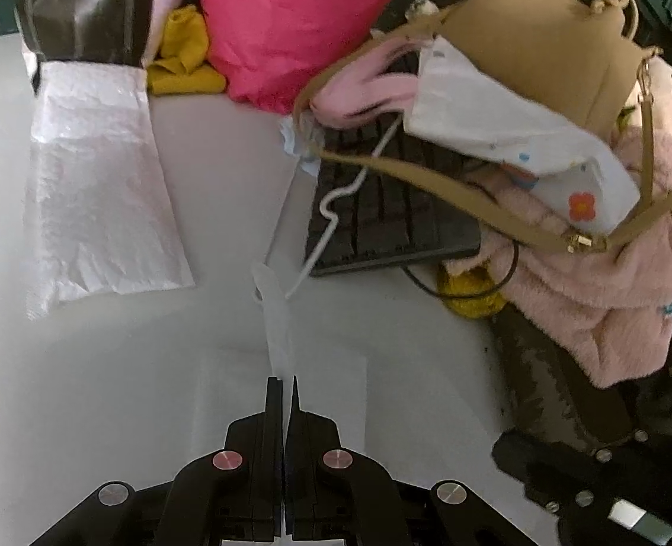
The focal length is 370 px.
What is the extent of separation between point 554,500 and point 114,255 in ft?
0.84

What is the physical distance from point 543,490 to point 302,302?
7.47 inches

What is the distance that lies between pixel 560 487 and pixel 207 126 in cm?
38.9

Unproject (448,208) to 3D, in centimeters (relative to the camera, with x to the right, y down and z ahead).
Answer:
(7.6, -4.4, 23.5)

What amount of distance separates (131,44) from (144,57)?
1.28 inches

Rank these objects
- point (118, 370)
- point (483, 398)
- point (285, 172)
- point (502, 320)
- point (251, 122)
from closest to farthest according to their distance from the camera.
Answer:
point (118, 370), point (483, 398), point (502, 320), point (285, 172), point (251, 122)

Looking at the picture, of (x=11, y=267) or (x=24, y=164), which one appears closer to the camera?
(x=11, y=267)

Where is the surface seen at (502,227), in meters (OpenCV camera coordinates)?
(0.112, -0.031, 0.225)

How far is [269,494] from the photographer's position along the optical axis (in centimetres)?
6.9

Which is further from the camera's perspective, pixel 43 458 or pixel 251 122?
pixel 251 122

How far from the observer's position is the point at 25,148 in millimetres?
234

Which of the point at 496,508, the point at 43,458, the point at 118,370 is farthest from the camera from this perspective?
the point at 496,508

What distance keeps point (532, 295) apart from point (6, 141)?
0.51m

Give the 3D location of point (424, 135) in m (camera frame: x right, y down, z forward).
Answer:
(0.064, -0.096, 0.238)

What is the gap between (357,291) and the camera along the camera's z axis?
0.28 m

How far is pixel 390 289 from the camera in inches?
11.42

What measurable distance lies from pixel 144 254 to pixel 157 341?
0.06 meters

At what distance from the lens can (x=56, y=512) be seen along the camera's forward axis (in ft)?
0.37

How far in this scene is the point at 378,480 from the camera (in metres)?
0.07

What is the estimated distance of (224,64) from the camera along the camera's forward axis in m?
0.35

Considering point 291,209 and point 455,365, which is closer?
point 455,365

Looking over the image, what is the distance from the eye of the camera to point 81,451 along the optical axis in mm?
138

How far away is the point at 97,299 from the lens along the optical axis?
0.19m
